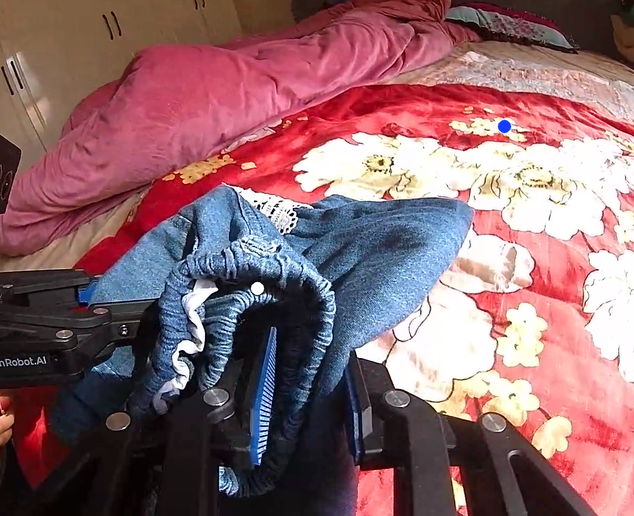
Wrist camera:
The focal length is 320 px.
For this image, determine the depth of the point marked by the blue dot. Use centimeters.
33.1
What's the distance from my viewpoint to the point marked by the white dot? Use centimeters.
10.5
